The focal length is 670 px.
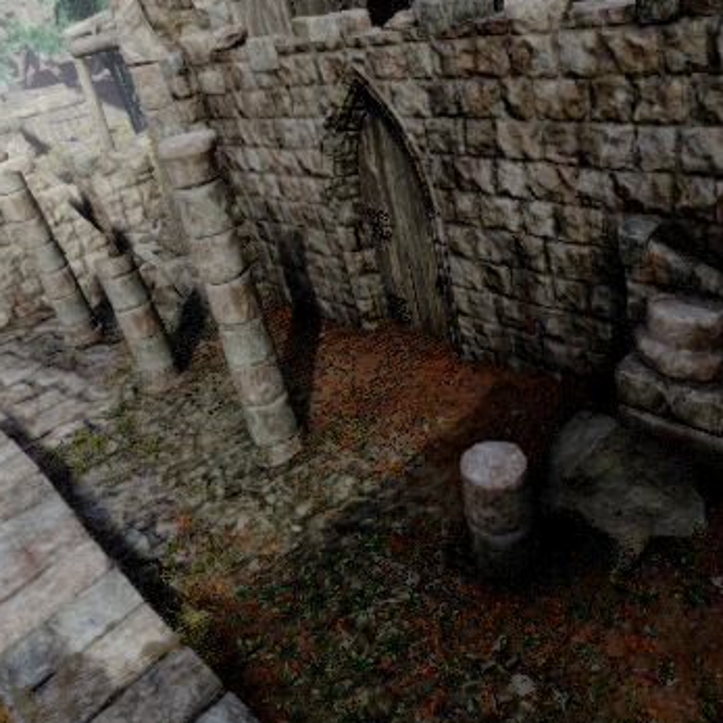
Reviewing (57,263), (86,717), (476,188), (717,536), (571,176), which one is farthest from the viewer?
(57,263)

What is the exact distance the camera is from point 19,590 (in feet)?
23.5

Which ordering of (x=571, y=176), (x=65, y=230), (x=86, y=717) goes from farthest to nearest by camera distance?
(x=65, y=230), (x=571, y=176), (x=86, y=717)

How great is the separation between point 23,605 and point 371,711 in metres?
3.77

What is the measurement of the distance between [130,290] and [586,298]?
6610mm

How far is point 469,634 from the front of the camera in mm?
5435

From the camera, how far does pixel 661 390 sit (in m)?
5.69

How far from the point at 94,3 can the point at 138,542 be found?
103 feet

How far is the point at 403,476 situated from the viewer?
23.9ft

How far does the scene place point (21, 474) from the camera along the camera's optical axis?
9108 mm

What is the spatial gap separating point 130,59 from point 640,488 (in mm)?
9587

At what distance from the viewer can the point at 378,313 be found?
10.2 meters

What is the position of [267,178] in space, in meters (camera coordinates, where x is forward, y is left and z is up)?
(10.40, 1.41, 2.89)

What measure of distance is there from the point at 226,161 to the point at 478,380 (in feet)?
19.2

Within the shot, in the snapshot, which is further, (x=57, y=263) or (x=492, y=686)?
(x=57, y=263)

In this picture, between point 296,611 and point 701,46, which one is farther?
point 296,611

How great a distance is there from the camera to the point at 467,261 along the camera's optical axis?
26.0ft

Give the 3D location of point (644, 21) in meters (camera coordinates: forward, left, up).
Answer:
(5.08, -2.33, 2.79)

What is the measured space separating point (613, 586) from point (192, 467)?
5.43m

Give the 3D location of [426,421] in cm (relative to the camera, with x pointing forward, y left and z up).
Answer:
(793, -80, -69)

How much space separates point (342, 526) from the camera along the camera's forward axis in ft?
22.9

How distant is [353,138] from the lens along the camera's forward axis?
29.0 feet
